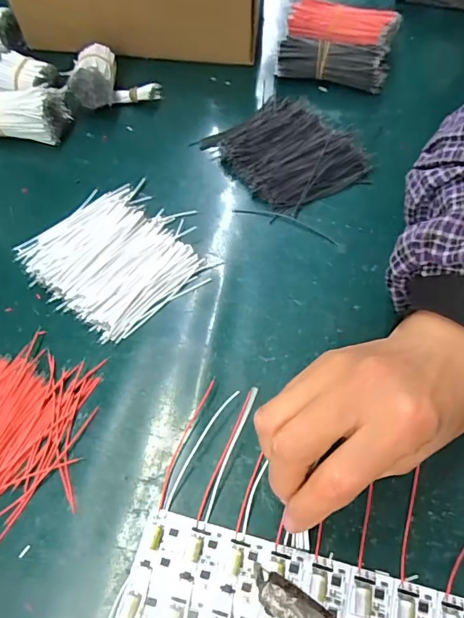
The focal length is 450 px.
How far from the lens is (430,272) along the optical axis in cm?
26.9

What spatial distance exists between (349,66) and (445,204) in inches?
7.34

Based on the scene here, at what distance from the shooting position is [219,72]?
1.435 feet

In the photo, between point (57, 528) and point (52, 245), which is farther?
point (52, 245)

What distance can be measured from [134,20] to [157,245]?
0.214 metres

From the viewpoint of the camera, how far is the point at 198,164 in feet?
1.255

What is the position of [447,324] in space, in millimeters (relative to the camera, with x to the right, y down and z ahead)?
(114, 9, 240)

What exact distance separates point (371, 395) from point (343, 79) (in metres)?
0.330

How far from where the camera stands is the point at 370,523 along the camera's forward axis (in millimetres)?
240

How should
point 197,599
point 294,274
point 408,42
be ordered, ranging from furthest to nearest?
point 408,42
point 294,274
point 197,599

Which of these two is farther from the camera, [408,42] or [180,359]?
[408,42]

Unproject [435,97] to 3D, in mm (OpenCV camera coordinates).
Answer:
(245, -252, 574)

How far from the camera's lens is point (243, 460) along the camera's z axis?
25.9 cm

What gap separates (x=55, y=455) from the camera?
25.8 cm

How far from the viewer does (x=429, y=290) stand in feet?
0.877

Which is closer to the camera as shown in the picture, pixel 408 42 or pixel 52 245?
pixel 52 245

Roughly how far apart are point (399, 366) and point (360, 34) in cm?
34.7

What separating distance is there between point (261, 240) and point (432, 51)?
340 millimetres

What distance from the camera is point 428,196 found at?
0.305m

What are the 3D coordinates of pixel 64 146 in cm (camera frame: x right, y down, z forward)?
(-14.0, -13.3, 39.3)

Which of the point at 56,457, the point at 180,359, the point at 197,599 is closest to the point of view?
the point at 197,599

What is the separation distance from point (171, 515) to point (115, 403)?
77mm

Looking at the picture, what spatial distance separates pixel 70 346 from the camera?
29.7 cm
